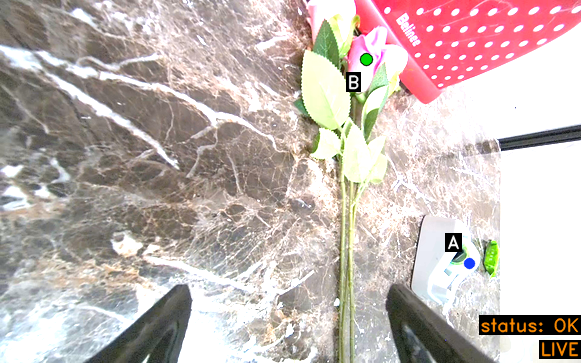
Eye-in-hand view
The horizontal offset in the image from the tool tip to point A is 257mm to the right.
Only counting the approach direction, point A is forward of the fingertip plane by 144mm.
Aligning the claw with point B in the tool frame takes 83mm to the right and 99mm up.
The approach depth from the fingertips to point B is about 182mm.
